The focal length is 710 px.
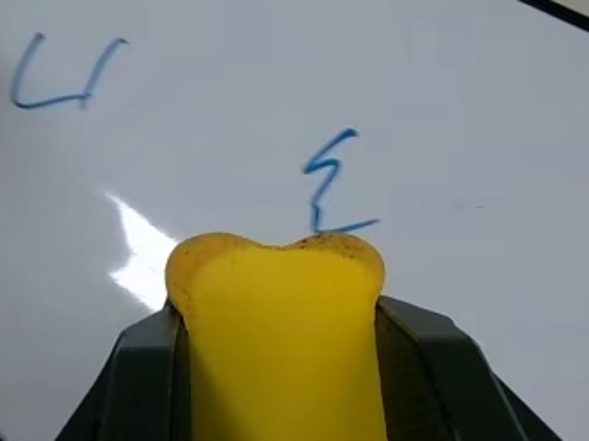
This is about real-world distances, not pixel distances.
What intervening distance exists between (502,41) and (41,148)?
146 millimetres

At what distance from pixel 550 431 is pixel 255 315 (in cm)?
4.0

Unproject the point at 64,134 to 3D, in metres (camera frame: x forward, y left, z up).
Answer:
(0.222, 0.074, 0.028)

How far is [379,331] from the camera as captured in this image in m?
0.096

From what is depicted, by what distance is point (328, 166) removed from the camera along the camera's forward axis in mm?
211

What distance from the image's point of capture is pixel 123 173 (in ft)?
0.701

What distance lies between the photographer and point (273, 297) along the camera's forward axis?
0.322ft

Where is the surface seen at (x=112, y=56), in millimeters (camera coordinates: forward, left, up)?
(233, 61, 55)

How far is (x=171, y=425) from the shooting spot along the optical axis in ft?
0.228

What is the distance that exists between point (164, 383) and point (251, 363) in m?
0.019

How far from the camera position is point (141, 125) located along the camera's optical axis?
8.67 inches

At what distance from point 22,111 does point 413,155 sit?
12.6 cm

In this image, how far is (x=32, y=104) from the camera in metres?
0.228

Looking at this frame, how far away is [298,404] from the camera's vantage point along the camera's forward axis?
3.55 inches

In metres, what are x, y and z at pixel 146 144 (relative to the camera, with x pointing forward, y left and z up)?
(0.217, 0.046, 0.023)

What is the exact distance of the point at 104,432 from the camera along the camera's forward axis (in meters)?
0.066

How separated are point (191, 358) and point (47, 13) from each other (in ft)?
0.626
